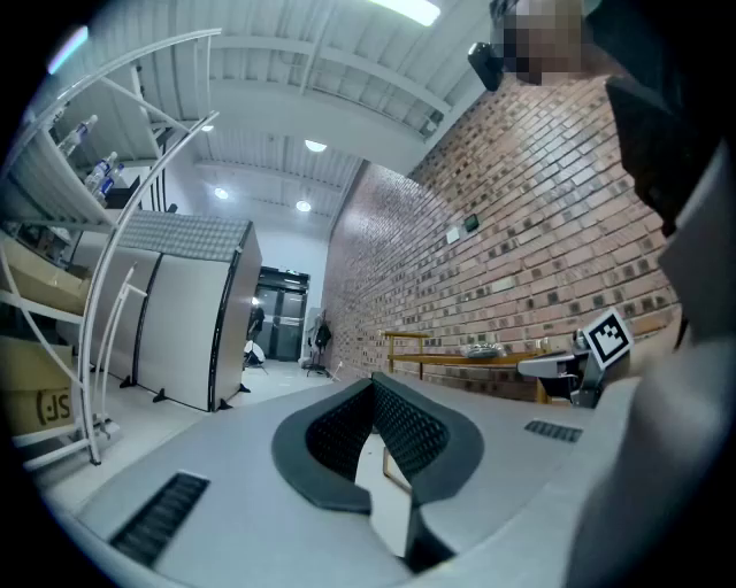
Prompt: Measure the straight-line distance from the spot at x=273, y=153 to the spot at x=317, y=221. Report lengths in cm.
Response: 306.5 cm

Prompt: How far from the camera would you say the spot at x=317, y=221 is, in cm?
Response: 668.0 cm

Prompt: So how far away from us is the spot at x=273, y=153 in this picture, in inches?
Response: 158.5 in

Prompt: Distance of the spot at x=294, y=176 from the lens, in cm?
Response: 490.7 cm

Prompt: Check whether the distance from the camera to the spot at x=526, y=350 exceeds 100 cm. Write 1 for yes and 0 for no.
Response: 0

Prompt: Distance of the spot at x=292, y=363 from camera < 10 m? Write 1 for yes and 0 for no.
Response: 1

